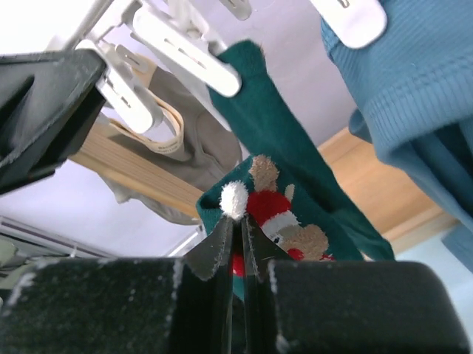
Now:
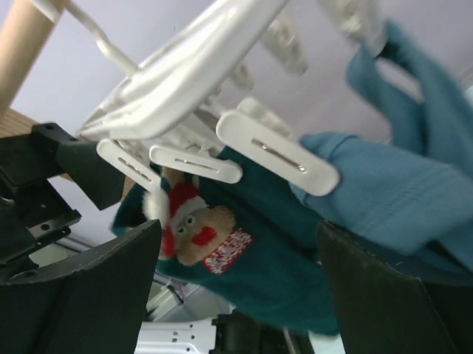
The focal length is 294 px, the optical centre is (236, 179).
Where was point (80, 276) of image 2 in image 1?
on the gripper
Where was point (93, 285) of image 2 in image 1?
on the gripper
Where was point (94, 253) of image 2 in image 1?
on the gripper
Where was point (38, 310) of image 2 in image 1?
on the gripper
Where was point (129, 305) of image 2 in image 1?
on the gripper
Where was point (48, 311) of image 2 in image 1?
on the gripper
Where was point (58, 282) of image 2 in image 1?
on the gripper
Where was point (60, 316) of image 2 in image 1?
on the gripper
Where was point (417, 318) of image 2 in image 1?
on the gripper
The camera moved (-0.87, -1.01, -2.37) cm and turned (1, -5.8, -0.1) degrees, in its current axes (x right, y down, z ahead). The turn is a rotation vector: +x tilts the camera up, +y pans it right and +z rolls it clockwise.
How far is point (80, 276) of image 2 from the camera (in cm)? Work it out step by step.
In image 1: it moves with the camera, so can't triangulate
Depth ~ 8.2 cm
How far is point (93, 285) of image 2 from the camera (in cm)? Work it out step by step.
In image 1: it moves with the camera, so can't triangulate
Depth ~ 8.9 cm
